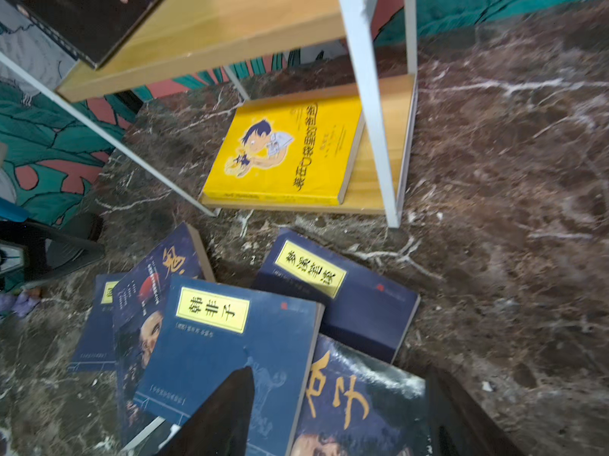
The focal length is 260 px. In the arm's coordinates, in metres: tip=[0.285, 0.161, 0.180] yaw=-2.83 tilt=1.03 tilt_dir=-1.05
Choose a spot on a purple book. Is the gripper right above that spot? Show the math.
Purple book: pixel (351, 403)
Spot straight below the gripper: (393, 390)
Error right in the picture ≈ -0.037 m
Error up in the picture ≈ -0.009 m
Picture right, in the arm's axes = (cos(yaw), sin(yaw)) = (cos(-2.83), sin(-2.83)) = (-0.952, -0.307)
Picture up, in the arm's axes = (-sin(yaw), cos(yaw)) = (0.307, -0.952)
Move = error right × picture right + error up × picture up = -0.037 × (-0.952, -0.307) + (-0.009) × (0.307, -0.952) = (0.032, 0.020) m
Goal = tip + move = (0.285, 0.161) + (0.032, 0.020) = (0.317, 0.181) m
Length of the move = √(0.032² + 0.020²) = 0.038 m
Lined up (within 0.02 m)? 0.038 ≥ 0.02, so no
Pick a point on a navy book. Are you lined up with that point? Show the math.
Navy book: pixel (228, 336)
Spot straight below the gripper: (393, 390)
Error right in the picture ≈ -0.162 m
Error up in the picture ≈ 0.049 m
Picture right, in the arm's axes = (cos(yaw), sin(yaw)) = (cos(-2.83), sin(-2.83)) = (-0.952, -0.307)
Picture up, in the arm's axes = (-sin(yaw), cos(yaw)) = (0.307, -0.952)
Move = error right × picture right + error up × picture up = -0.162 × (-0.952, -0.307) + 0.049 × (0.307, -0.952) = (0.169, 0.003) m
Goal = tip + move = (0.285, 0.161) + (0.169, 0.003) = (0.454, 0.164) m
Length of the move = √(0.169² + 0.003²) = 0.169 m
Lined up (within 0.02 m)? 0.169 ≥ 0.02, so no
